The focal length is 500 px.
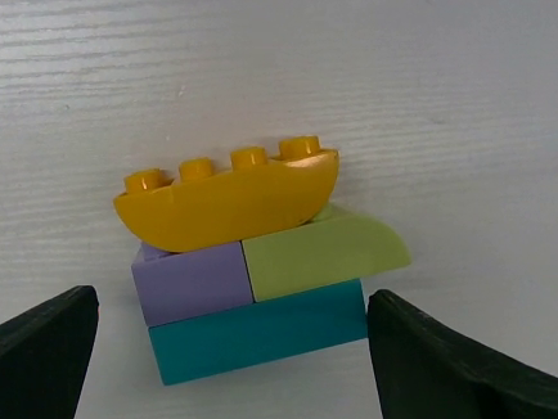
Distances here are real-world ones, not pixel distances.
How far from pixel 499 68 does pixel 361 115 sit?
0.162 ft

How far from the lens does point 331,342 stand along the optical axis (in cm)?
14.6

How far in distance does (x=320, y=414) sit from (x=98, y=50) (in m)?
0.147

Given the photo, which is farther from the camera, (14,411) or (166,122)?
(166,122)

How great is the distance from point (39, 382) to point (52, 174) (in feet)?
0.243

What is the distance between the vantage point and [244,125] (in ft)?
0.540

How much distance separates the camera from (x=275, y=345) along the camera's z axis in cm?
14.4

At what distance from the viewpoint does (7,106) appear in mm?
152

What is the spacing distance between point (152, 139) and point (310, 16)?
0.064 metres

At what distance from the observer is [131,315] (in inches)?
6.58

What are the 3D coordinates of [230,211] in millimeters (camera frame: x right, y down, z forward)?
(-13, 1, 136)

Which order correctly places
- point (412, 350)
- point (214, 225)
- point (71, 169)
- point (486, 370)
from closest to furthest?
1. point (486, 370)
2. point (412, 350)
3. point (214, 225)
4. point (71, 169)

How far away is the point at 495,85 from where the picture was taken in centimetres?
17.6

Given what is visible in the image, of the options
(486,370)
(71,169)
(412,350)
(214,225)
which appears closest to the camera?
(486,370)

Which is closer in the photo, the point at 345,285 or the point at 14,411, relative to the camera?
the point at 14,411

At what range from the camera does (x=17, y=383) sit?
3.75 inches

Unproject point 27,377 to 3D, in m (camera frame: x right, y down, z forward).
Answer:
(-0.053, 0.035, 0.100)

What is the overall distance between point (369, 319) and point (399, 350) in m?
0.029

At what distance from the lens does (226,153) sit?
165 mm

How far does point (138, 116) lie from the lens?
0.159 metres

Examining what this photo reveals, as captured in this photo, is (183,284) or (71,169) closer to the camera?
(183,284)

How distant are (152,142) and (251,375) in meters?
0.089

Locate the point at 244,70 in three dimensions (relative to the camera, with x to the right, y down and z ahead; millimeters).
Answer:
(-11, -44, 162)
